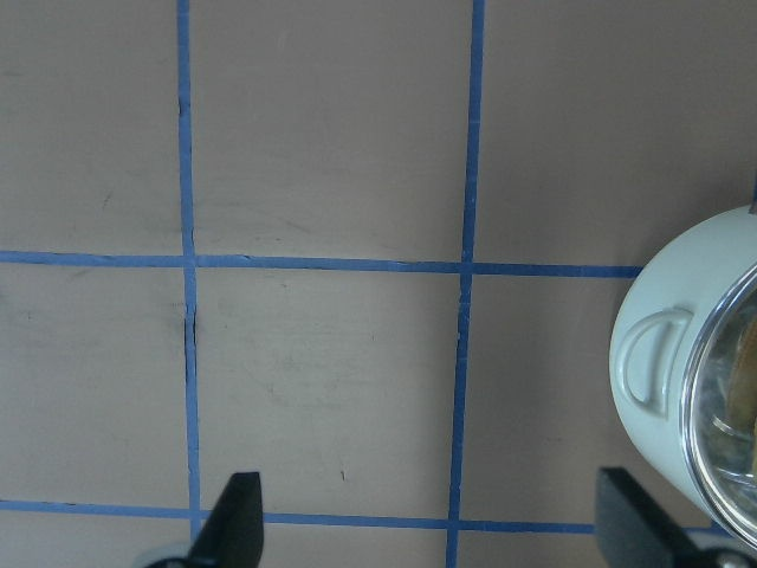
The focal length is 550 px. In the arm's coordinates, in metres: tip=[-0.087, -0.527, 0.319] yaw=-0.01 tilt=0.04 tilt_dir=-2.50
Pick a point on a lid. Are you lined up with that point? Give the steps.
Lid: at (718, 417)
Where the gripper would land: (408, 303)
Offset right in the image: about 0.207 m
Offset up in the image: about -0.061 m
Image right, in the arm's axes = (cos(yaw), sin(yaw)) = (cos(-0.01), sin(-0.01)) = (1.000, -0.010)
Image up, in the arm's axes = (-sin(yaw), cos(yaw)) = (0.010, 1.000)
Move = offset right * image right + offset up * image up = 0.207 * (1.000, -0.010) + (-0.061) * (0.010, 1.000) = (0.206, -0.063) m
New position = tip + move = (-0.087, -0.527) + (0.206, -0.063) = (0.119, -0.590) m
Length of the move = sqrt(0.206^2 + (-0.063)^2) = 0.215 m
Lined up (within 0.02 m)? 0.215 >= 0.02, so no
